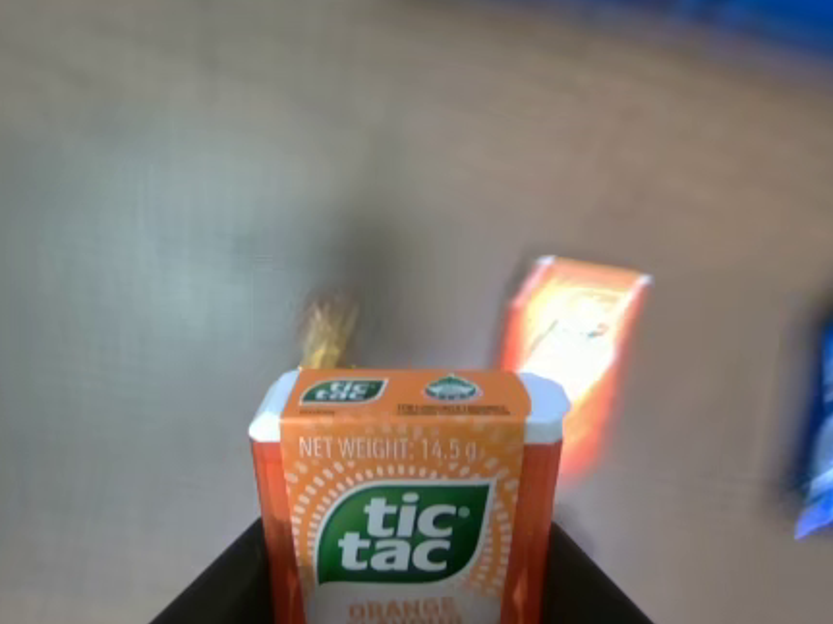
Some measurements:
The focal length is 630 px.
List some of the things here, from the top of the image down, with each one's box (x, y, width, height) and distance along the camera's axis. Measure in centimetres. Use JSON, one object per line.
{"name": "orange packet", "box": [499, 257, 152, 222], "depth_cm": 20.0}
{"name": "gold wrapped candy", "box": [300, 294, 59, 75], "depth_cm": 19.3}

